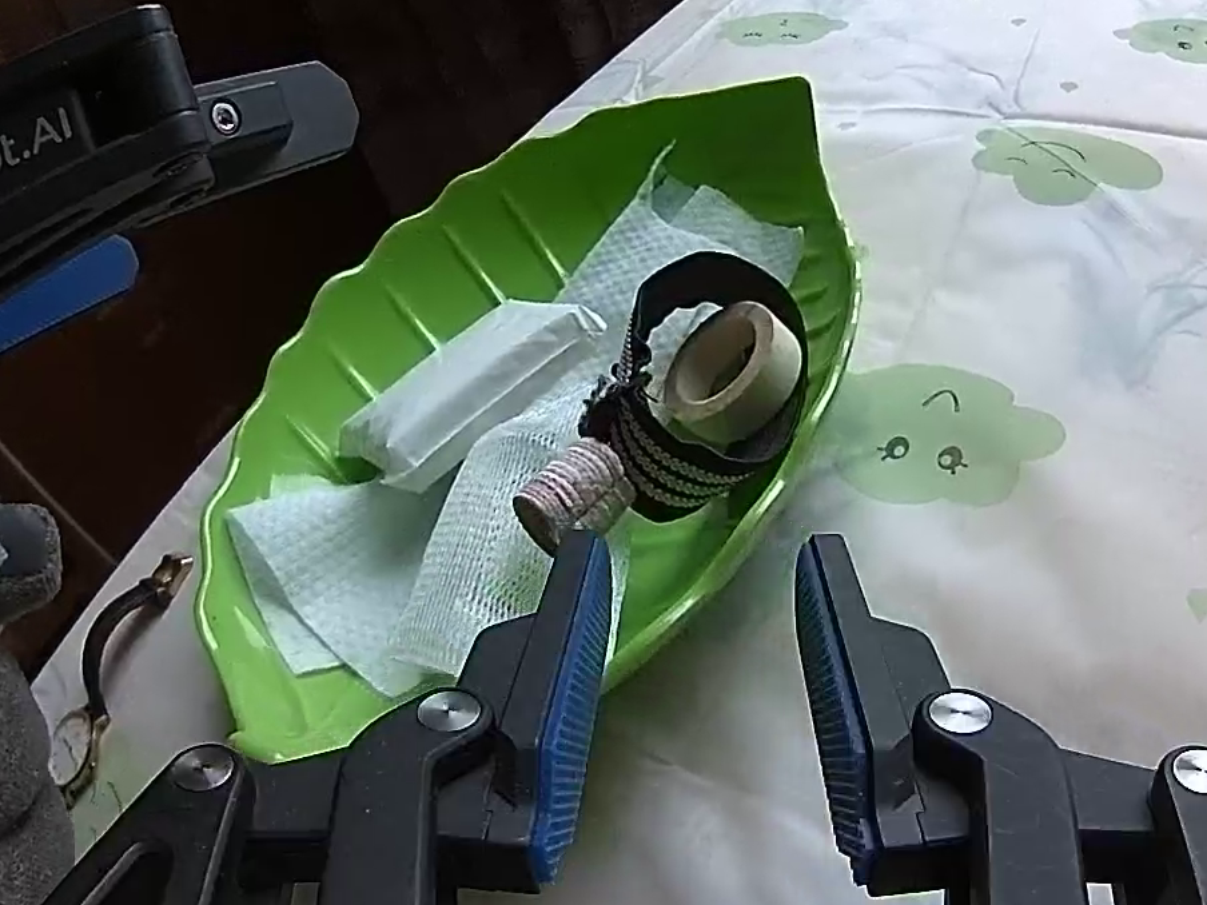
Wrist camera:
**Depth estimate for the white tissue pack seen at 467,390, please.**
Roughly 0.209 metres.

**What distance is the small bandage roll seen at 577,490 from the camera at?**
Roughly 0.162 metres.

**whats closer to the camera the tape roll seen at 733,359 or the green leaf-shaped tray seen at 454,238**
The tape roll.

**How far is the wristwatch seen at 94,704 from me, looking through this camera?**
Roughly 0.202 metres.

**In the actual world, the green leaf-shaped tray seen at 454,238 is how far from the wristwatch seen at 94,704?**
Roughly 0.211 metres.

